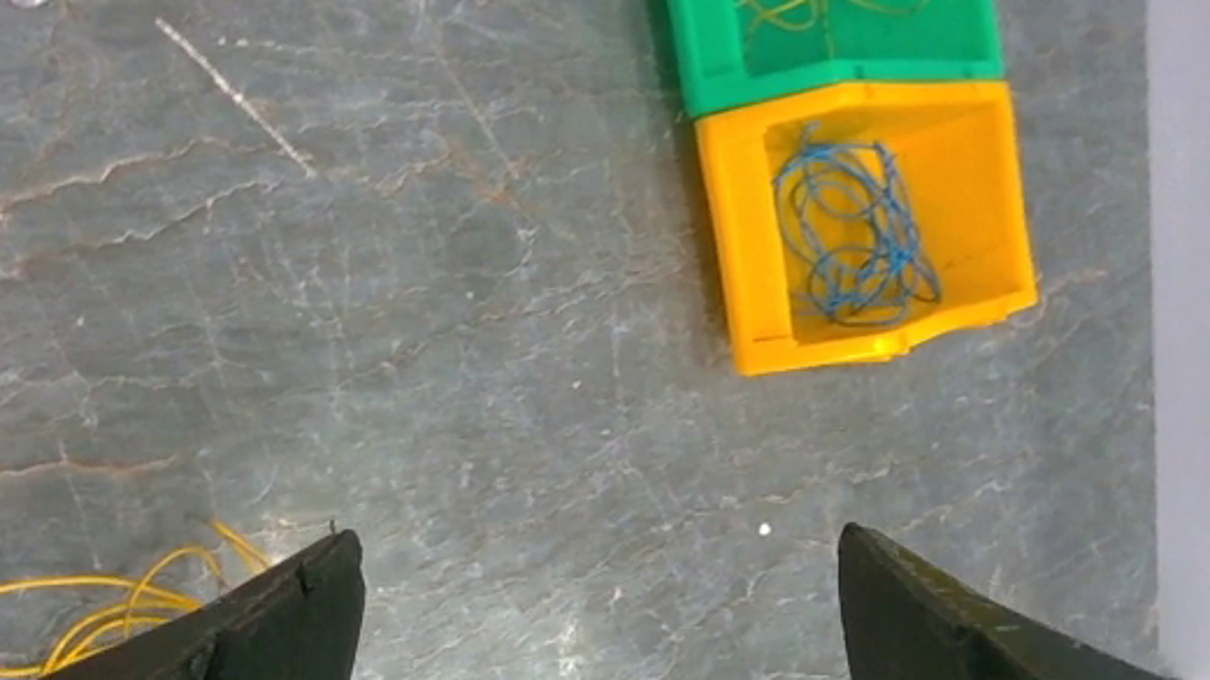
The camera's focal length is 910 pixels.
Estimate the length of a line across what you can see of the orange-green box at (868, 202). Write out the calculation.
True span ≈ 12.1 cm
Edge pixels: (849, 85), (893, 355)
Apparent span = √((893 − 849)² + (355 − 85)²) = 274 px
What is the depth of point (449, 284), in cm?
36.8
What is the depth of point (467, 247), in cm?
37.4
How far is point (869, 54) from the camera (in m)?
0.507
